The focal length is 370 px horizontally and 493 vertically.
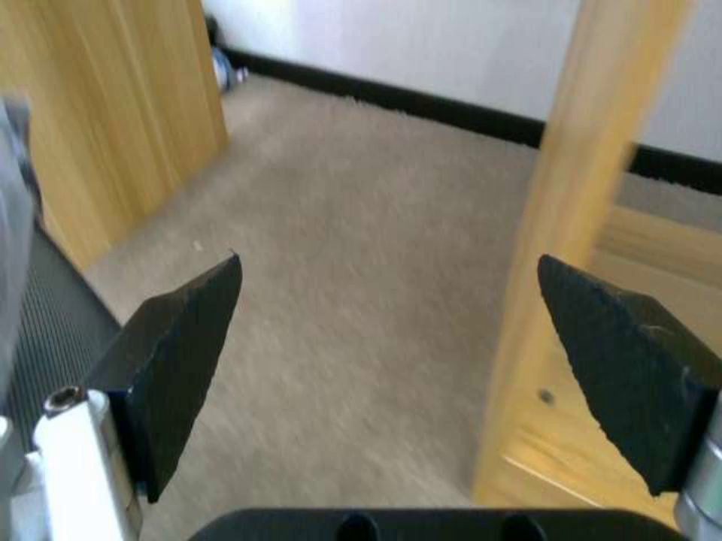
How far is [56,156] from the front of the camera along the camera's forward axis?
56.3 centimetres

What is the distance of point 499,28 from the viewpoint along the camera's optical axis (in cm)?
76.0

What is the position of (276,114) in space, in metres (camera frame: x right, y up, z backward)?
(-0.230, 0.309, -0.964)

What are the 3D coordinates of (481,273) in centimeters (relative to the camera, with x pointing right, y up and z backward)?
(20.7, -0.6, -63.3)

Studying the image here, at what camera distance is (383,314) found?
1.924 ft

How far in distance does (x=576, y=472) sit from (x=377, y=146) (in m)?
0.660

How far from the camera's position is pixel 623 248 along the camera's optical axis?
1.746 feet

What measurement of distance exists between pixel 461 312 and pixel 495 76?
0.456m

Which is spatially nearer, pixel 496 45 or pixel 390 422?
pixel 390 422

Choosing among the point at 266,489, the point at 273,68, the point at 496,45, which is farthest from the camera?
the point at 273,68

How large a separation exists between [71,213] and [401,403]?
0.592 m

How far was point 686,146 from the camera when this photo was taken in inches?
27.90

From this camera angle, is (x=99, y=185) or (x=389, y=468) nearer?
(x=389, y=468)

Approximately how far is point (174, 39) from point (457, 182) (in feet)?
1.981

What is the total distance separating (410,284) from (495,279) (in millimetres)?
146

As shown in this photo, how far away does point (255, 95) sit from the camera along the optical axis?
102.7 centimetres

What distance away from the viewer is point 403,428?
0.477m

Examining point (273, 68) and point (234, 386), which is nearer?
point (234, 386)

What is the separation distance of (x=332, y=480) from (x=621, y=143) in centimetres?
38.9

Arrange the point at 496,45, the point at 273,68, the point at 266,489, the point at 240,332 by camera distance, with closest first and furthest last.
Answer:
the point at 266,489 → the point at 240,332 → the point at 496,45 → the point at 273,68

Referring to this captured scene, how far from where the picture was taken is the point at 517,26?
744 millimetres

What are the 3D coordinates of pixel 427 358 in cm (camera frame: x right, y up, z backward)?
(9.6, -9.9, -53.8)

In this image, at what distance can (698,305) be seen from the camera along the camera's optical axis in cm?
46.7
